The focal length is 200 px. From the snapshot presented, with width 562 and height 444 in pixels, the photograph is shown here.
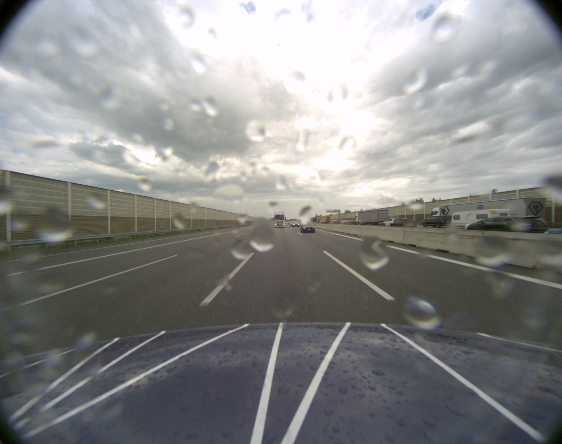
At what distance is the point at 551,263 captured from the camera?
5096mm

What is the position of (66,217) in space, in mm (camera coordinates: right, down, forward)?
(-19184, -584, 17546)

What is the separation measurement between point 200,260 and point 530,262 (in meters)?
11.1

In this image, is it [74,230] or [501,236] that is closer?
[501,236]

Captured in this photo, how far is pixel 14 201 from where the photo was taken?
46.9ft

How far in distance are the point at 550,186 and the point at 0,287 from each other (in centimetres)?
5149

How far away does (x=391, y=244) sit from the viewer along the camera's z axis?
1202 centimetres

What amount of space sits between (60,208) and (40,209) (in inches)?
57.4

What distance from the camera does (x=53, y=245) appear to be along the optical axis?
653 inches

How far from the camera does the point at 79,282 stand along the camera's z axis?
5.86 m

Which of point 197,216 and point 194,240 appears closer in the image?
point 194,240

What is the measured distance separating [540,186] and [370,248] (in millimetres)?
38425

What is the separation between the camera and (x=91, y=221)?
1986 centimetres

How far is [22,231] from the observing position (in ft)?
47.8

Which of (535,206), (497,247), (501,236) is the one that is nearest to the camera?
(497,247)

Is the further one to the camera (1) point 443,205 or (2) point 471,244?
(1) point 443,205

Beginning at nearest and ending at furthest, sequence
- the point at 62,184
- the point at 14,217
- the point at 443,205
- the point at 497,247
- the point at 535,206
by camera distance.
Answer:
the point at 497,247
the point at 14,217
the point at 62,184
the point at 535,206
the point at 443,205

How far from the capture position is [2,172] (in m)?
13.7

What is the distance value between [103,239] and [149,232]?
4953mm

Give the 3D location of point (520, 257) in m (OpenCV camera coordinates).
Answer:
(6.96, 0.99, 5.77)

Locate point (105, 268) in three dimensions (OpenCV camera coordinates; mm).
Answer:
(-7073, 1762, 7902)

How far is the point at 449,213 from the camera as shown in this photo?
3763 cm

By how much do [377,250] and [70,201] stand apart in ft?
83.9
